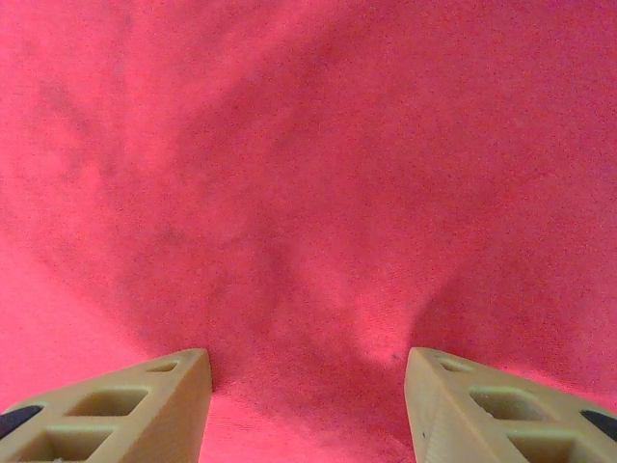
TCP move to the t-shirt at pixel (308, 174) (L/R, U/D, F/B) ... 0.0 centimetres left / 4.4 centimetres up / 1.5 centimetres forward
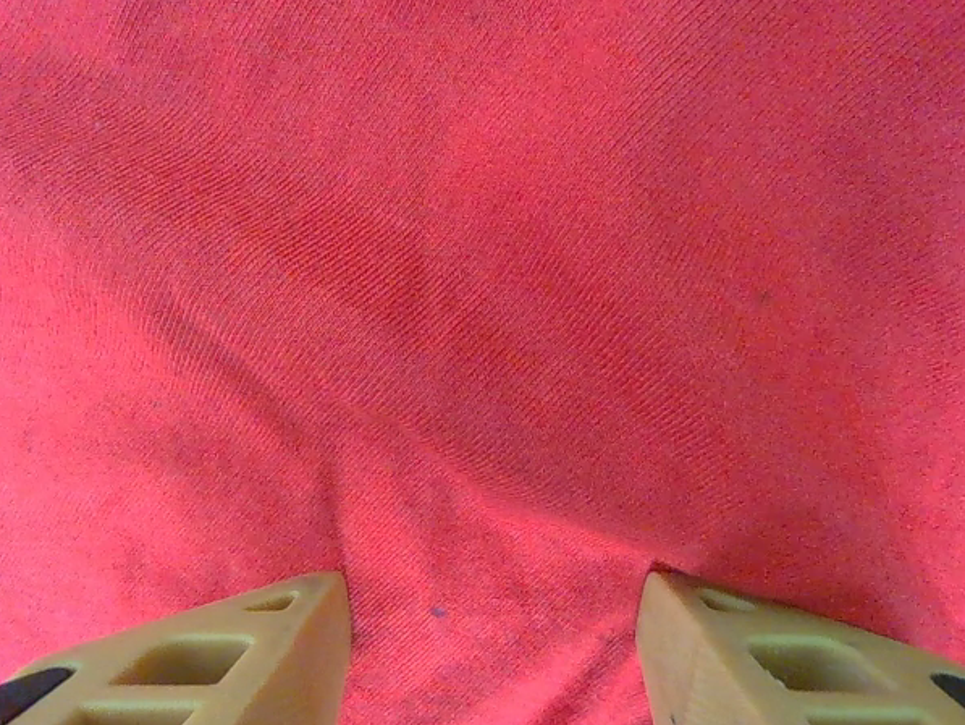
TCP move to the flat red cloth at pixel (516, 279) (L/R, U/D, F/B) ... 0.2 centimetres right / 4.9 centimetres up / 0.2 centimetres forward
